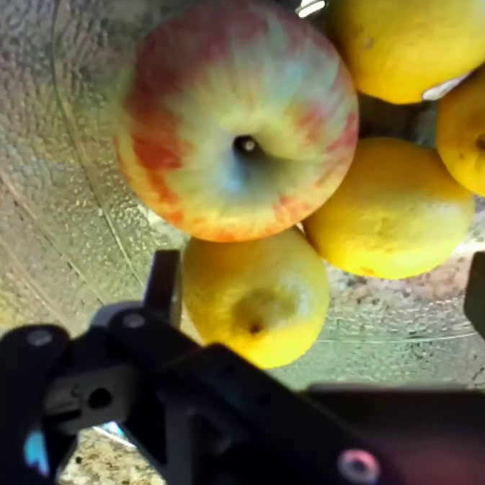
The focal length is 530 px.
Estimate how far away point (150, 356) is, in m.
0.10
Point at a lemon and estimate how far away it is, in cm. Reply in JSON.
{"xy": [386, 230], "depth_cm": 20.1}
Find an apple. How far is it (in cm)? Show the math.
Position in the image: (239, 116)
Endpoints: (179, 229), (291, 13)
Span in pixels = √((291 - 179)² + (229 - 13)²) = 243 px
Physical span ≈ 7.5 cm
Distance = focal length × physical span / span in pixels = 530 × 7.5 / 243 = 16.4 cm
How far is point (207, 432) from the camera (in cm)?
9.9
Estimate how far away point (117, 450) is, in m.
0.42
